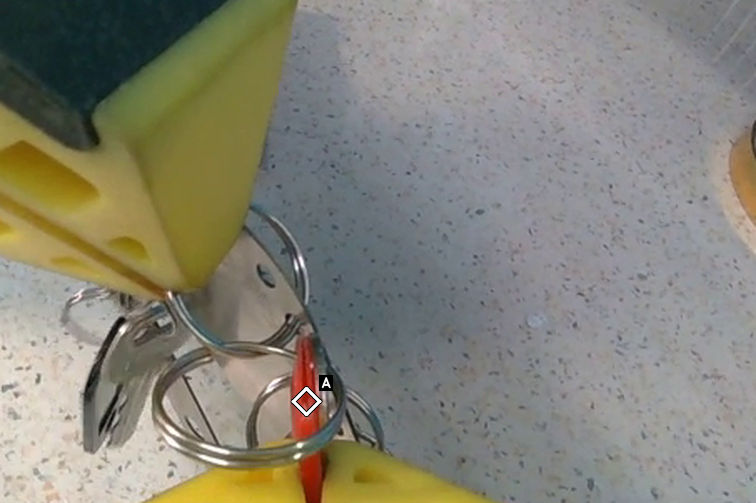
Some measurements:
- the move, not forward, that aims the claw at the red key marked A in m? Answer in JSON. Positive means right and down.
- {"right_m": -0.002, "down_m": -0.015}
